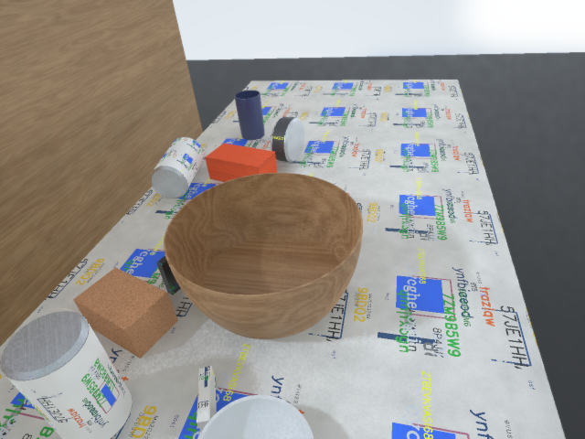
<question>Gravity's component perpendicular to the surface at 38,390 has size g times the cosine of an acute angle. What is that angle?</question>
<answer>90 degrees</answer>
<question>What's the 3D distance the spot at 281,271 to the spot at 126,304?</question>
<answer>7.5 in</answer>
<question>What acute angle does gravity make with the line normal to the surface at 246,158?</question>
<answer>0 degrees</answer>
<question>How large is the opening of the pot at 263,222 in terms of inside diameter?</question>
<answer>8.9 in</answer>
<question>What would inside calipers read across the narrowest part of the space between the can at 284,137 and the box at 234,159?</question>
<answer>0.7 in</answer>
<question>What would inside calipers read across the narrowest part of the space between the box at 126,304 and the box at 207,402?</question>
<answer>3.3 in</answer>
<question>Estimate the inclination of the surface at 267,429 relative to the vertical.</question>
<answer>58 degrees</answer>
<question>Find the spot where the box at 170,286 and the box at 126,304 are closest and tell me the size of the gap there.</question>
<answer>1.1 in</answer>
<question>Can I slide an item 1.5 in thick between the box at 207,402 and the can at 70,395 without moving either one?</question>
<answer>Yes</answer>
